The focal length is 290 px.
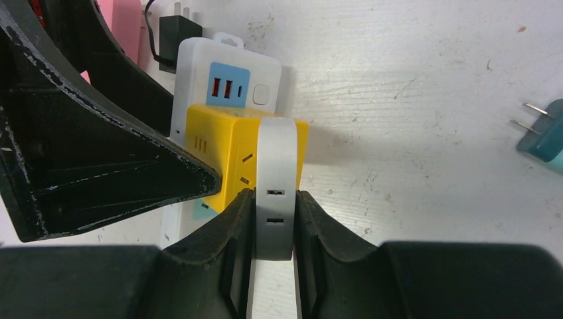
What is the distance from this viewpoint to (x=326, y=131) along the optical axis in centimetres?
25.3

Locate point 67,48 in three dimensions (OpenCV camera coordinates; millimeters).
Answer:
(-129, -68, 174)

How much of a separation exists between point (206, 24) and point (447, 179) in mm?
261

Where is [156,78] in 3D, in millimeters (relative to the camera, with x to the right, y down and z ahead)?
(-134, -88, 313)

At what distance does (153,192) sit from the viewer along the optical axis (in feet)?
0.47

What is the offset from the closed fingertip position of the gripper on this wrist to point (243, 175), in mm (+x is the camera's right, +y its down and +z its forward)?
(-18, -9, 22)

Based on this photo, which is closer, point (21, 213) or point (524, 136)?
point (21, 213)

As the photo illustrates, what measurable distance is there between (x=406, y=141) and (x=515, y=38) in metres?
0.10

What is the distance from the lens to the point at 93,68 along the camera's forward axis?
198mm

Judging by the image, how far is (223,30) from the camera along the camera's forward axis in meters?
0.28

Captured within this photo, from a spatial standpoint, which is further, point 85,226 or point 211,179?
point 211,179

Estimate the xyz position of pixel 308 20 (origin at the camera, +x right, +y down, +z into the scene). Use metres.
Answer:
(0.025, -0.121, 0.250)

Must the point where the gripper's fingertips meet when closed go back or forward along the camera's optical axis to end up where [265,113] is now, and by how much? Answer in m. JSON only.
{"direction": "forward", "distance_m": 0.057}

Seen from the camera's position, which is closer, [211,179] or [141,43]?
[211,179]

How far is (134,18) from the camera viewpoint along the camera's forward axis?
0.924 feet

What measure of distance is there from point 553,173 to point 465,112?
0.07m

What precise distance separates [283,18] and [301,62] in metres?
0.04

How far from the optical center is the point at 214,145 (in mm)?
170

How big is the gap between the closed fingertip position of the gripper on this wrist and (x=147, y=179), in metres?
0.06

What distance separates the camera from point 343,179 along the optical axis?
252mm

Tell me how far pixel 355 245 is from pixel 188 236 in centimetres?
4.8

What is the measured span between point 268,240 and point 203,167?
0.06 metres

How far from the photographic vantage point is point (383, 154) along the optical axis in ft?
0.78

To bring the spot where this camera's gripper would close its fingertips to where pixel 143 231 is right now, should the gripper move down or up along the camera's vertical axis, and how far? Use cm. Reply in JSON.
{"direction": "down", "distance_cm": 6.8}

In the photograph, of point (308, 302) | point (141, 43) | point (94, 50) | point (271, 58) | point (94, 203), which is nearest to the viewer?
point (308, 302)

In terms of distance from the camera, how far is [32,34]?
0.317 ft

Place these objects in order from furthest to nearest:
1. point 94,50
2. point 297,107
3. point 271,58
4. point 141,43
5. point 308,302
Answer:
1. point 141,43
2. point 297,107
3. point 271,58
4. point 94,50
5. point 308,302
